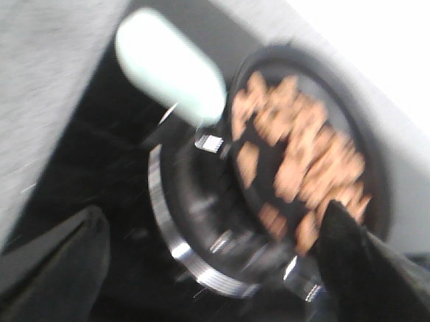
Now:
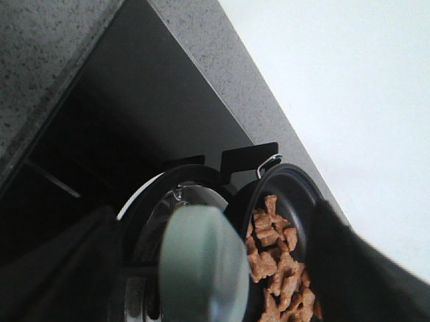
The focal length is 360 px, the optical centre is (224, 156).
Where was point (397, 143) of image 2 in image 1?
out of view
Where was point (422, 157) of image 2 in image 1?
out of view
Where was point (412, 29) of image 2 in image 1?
out of view
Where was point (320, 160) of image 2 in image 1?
[389, 80]
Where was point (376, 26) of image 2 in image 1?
out of view
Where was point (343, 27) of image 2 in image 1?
out of view
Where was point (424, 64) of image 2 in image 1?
out of view
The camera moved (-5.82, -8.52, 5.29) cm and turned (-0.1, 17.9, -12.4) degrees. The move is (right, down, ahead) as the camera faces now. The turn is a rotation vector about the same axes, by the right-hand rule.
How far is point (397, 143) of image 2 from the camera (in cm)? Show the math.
In image 1: out of view, so can't triangulate
Depth ≈ 47.9 cm
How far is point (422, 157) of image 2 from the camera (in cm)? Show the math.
In image 1: out of view, so can't triangulate
Depth ≈ 49.1 cm
